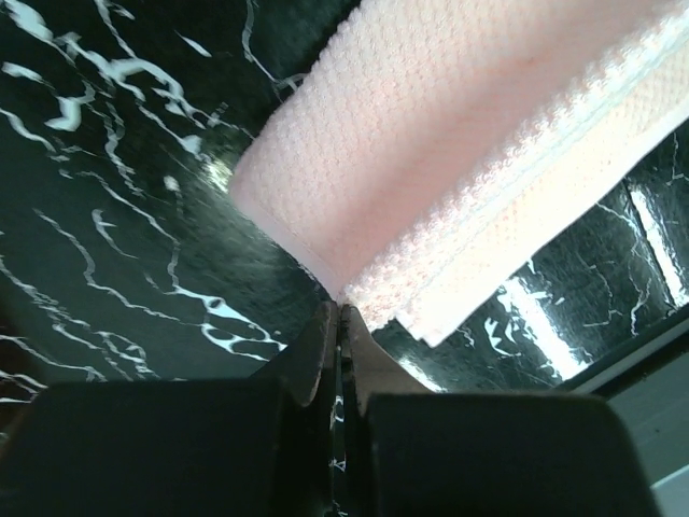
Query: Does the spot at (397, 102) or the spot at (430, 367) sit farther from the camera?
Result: The spot at (430, 367) is the more distant one.
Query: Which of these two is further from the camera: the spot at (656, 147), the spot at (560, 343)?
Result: Farther: the spot at (560, 343)
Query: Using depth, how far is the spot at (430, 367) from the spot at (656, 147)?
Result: About 17.3cm.
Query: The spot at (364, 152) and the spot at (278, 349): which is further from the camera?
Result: The spot at (278, 349) is the farther one.
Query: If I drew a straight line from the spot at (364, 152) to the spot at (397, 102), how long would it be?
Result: Roughly 2.5cm in a straight line.
